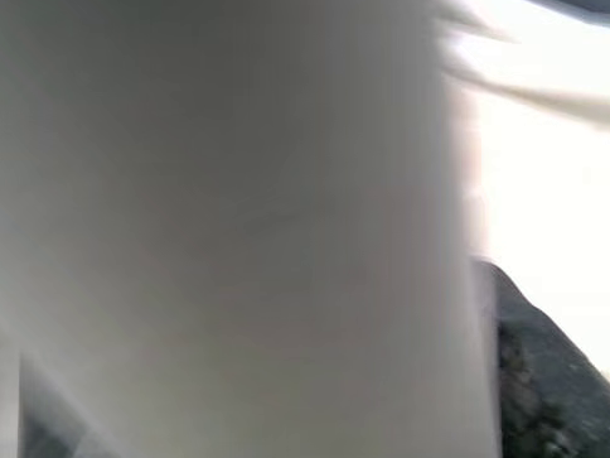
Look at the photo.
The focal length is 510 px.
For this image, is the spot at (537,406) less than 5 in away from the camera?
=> Yes
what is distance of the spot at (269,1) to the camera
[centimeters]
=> Around 4.3 cm.
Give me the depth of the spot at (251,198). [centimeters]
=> Depth: 4.8 cm.
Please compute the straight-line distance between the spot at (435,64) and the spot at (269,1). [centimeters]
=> About 1.9 cm, straight-line.
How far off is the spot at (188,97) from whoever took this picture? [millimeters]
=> Somewhere near 44 mm.
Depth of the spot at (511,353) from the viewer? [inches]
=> It's roughly 2.6 in from the lens.
